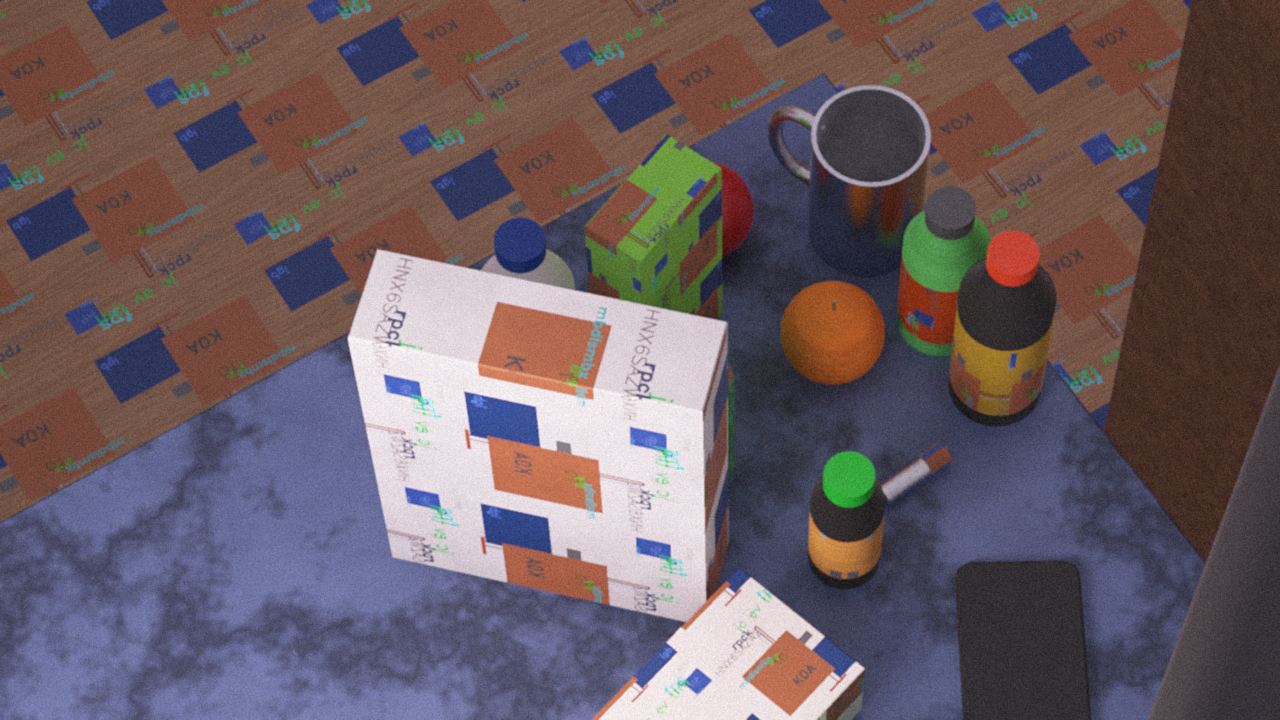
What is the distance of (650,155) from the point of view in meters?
2.048

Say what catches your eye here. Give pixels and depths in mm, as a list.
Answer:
- bottle [1002,333]: 2052 mm
- box [546,434]: 1919 mm

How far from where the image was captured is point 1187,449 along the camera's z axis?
298.2 centimetres

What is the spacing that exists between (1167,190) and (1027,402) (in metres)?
0.653

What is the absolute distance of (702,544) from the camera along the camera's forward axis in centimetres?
199.3

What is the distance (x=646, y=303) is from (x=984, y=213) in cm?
128.6

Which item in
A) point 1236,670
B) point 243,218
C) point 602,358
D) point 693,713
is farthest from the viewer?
point 243,218

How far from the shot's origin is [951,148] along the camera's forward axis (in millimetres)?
3339

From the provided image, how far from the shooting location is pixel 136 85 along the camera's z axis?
3396 millimetres

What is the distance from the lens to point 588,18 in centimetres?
342.0

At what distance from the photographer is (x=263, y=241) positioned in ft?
10.853

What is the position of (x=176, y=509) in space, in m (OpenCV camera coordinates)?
(-0.286, 0.092, 2.140)

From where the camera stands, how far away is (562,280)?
2042mm

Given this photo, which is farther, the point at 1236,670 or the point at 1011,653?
the point at 1011,653

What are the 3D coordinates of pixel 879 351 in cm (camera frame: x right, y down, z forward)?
(14.8, -0.5, 214.4)

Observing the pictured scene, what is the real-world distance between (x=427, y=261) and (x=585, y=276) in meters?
0.326

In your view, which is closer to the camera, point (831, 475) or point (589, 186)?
point (831, 475)

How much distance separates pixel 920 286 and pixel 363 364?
389 mm
